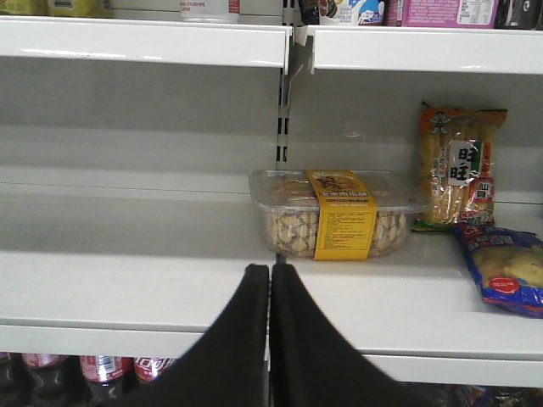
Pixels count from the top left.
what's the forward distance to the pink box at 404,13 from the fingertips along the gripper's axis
32.4cm
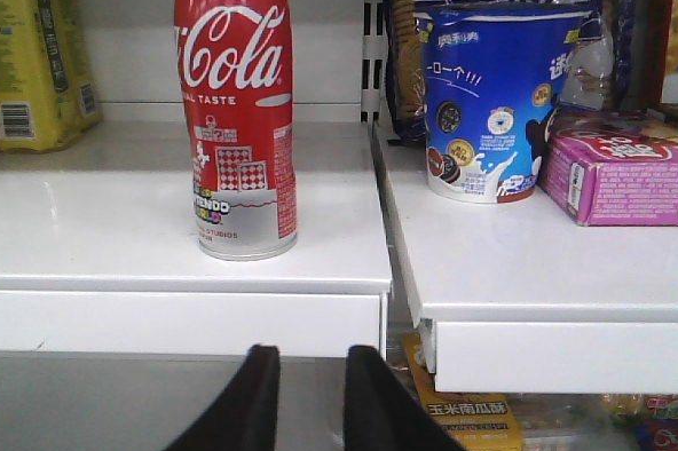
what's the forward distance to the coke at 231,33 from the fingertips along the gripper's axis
15.2cm
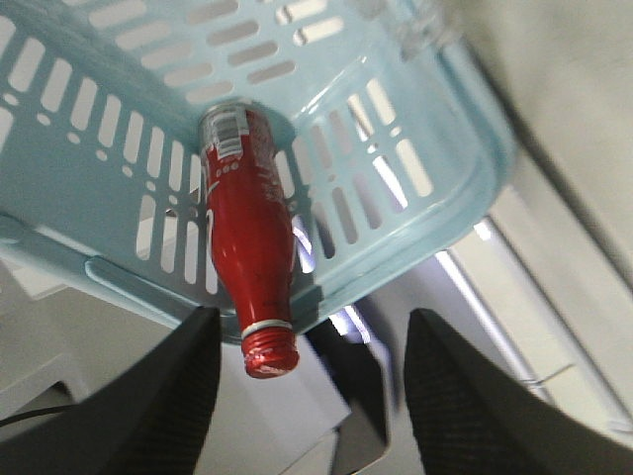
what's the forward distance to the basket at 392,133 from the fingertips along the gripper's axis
20.9cm
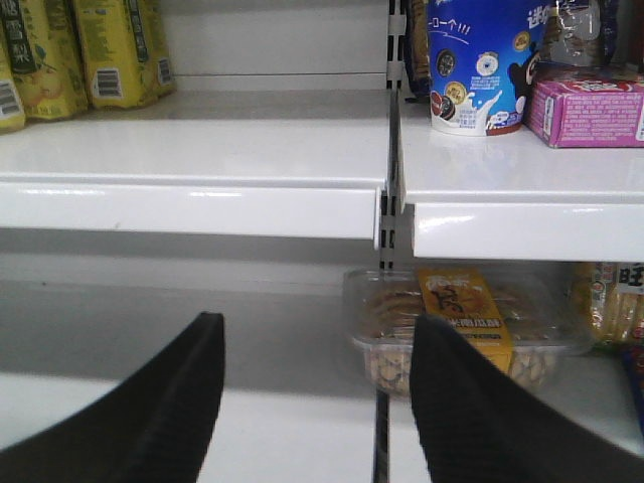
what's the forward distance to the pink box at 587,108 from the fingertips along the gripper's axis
21.5cm
